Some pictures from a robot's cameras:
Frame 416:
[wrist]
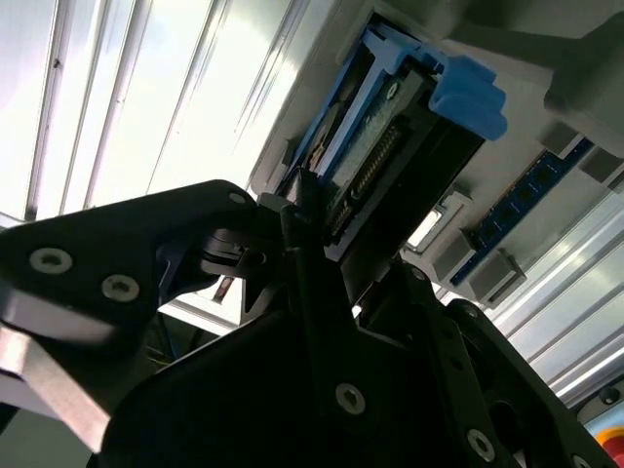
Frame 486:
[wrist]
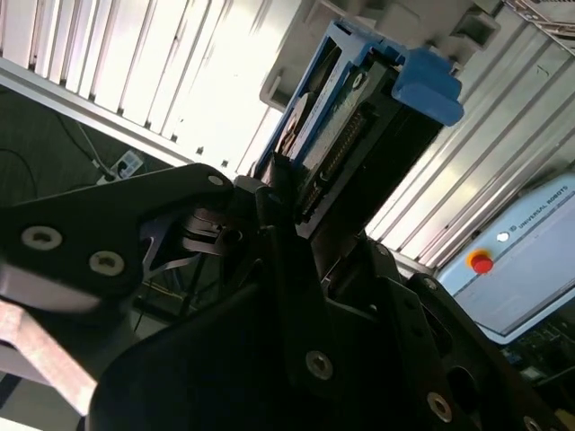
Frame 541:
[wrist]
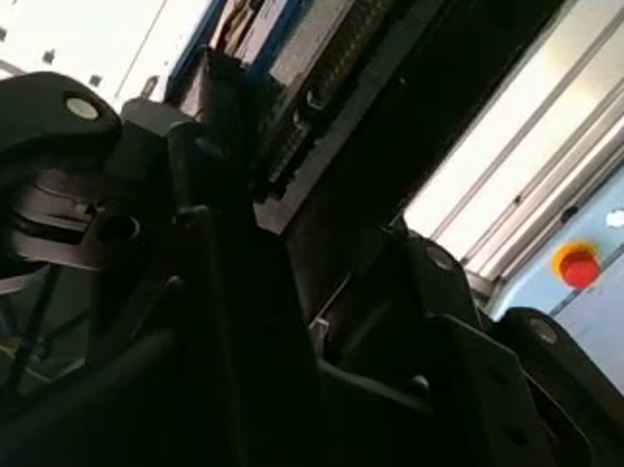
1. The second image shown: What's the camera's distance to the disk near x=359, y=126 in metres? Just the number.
0.107
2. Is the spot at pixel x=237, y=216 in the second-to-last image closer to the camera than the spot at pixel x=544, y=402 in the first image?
No
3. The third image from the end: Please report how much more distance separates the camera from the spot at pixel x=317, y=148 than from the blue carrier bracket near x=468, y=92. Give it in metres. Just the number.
0.097
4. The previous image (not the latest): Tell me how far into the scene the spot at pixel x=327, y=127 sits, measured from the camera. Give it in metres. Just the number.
0.133
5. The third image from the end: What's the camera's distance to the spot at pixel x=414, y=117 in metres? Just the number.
0.096
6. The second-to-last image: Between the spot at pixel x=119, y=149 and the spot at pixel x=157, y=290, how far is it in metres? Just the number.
0.679
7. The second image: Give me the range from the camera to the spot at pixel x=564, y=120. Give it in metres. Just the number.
0.477
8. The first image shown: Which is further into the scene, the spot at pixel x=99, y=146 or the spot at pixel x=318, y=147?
spot at pixel x=99, y=146
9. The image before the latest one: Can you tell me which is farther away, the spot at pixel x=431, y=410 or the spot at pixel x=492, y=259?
spot at pixel x=492, y=259
